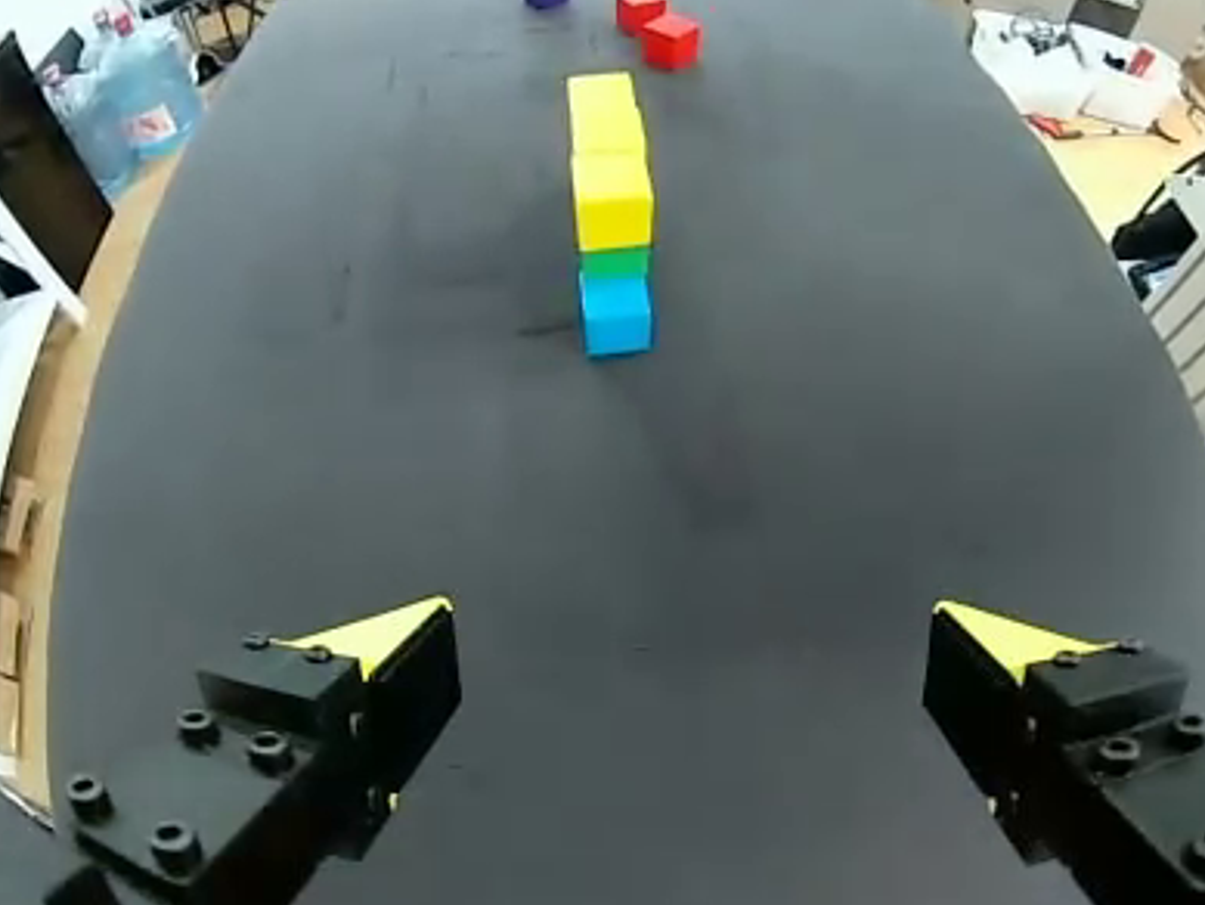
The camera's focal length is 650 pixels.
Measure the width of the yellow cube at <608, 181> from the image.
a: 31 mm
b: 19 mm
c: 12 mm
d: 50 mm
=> a
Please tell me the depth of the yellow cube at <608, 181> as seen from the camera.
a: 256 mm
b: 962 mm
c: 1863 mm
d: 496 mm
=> a
